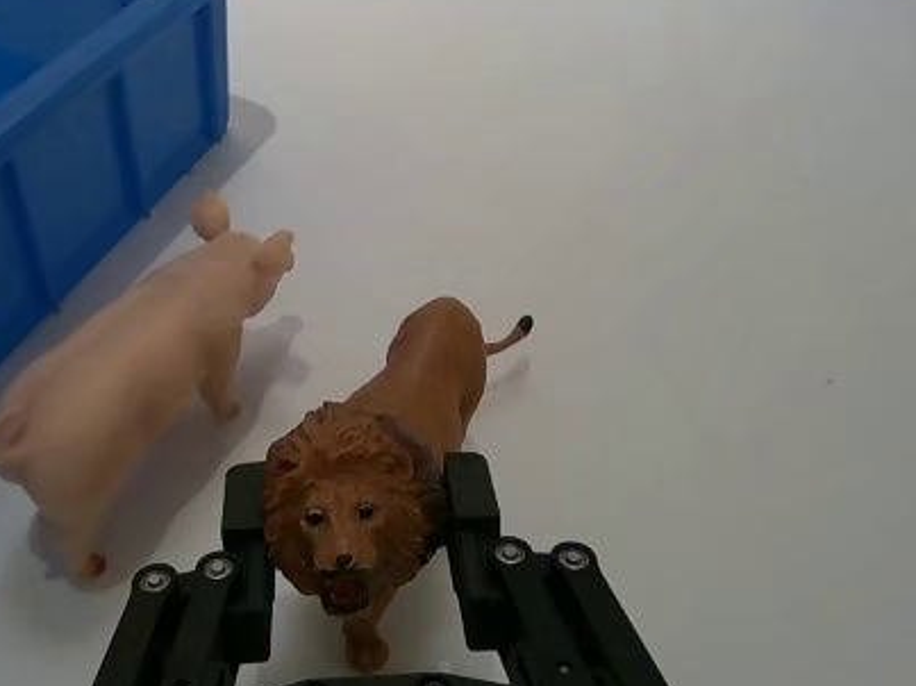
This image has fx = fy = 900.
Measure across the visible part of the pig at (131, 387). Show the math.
Real size ≈ 8.5 cm
Edges: (34, 504), (258, 238)
Size in pixels = √((258 − 34)² + (504 − 238)²) = 348 px
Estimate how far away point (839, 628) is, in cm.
20.5
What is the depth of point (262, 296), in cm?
22.9
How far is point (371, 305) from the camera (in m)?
0.272
